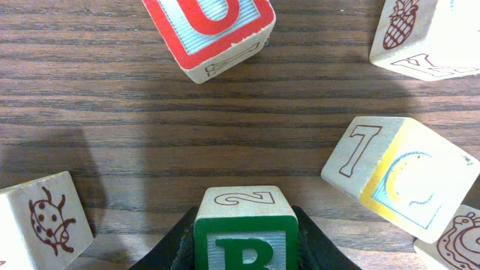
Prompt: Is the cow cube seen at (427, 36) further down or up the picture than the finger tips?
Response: up

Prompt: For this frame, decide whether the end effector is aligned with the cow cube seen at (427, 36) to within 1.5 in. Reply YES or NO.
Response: NO

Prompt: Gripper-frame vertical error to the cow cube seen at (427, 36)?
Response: up by 2.6 in

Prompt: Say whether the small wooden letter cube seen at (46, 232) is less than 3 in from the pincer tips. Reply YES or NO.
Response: YES

